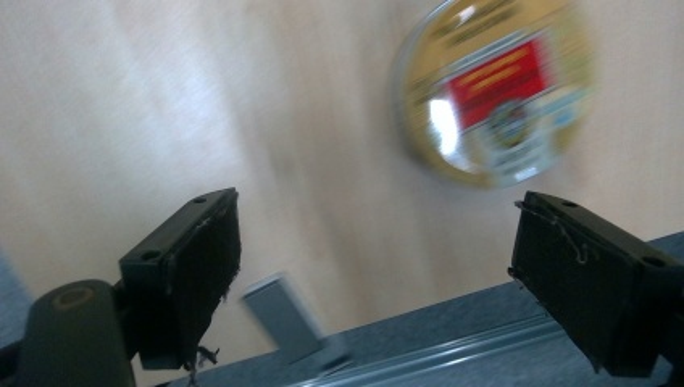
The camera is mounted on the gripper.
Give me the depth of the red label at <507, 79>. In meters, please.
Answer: 0.121
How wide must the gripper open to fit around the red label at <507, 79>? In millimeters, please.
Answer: 15
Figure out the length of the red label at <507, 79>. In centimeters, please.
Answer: 3.3
